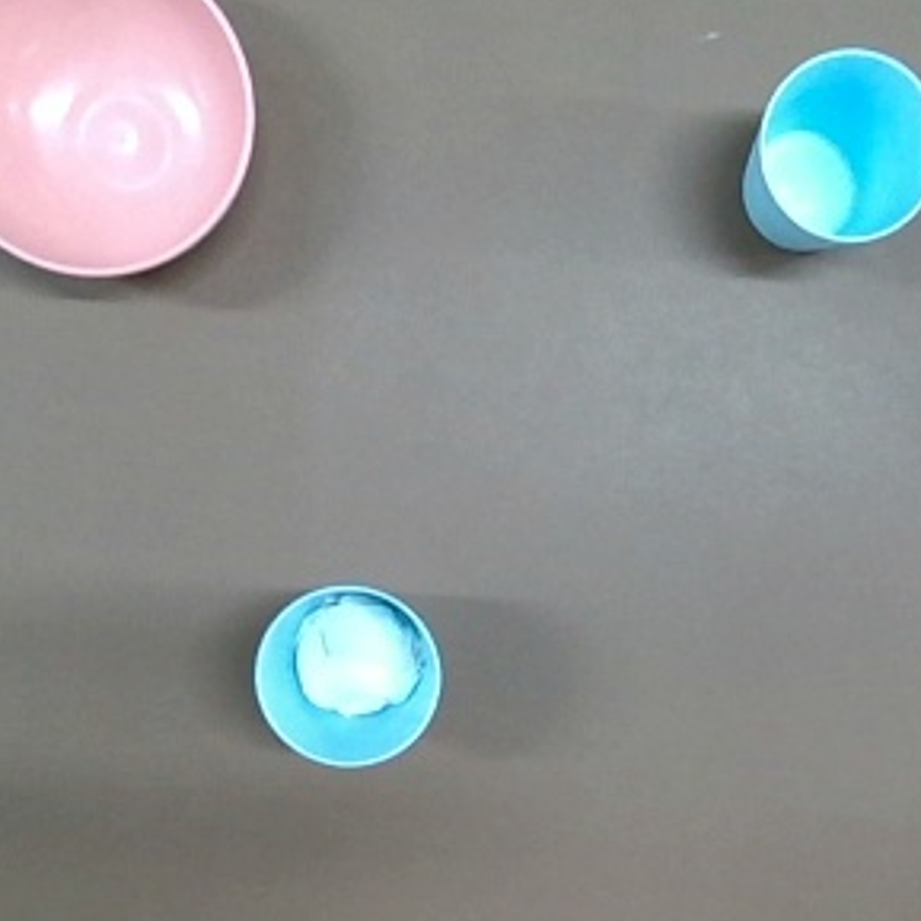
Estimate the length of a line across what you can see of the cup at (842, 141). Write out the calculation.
Physical size ~ 8.7 cm
Opposite edges: (842, 49), (842, 243)
Apparent size = 243 - 49 = 194 px
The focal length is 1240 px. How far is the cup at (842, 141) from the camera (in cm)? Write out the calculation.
Depth = focal length * physical size / apparent size = 1240 * 8.7 / 194 = 55.6 cm
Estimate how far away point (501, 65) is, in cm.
56.0
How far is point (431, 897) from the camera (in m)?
0.616
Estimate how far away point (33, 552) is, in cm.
57.3
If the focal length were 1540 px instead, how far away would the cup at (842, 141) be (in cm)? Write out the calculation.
Depth = focal length * physical size / apparent size = 1540 * 8.7 / 194 = 69.1 cm
